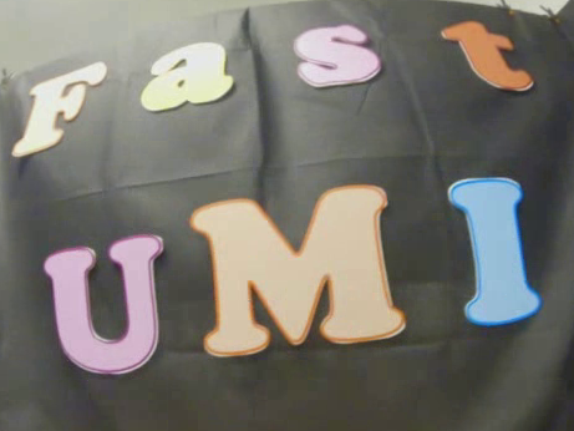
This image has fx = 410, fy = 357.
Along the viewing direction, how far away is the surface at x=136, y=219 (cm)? around 77.8 centimetres
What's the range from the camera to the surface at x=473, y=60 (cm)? around 84.4 centimetres
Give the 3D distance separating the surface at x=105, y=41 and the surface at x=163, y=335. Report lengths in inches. around 40.1 inches
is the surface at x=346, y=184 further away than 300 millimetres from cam yes
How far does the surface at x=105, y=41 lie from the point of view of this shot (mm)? around 1064 millimetres
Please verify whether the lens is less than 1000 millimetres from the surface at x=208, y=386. yes
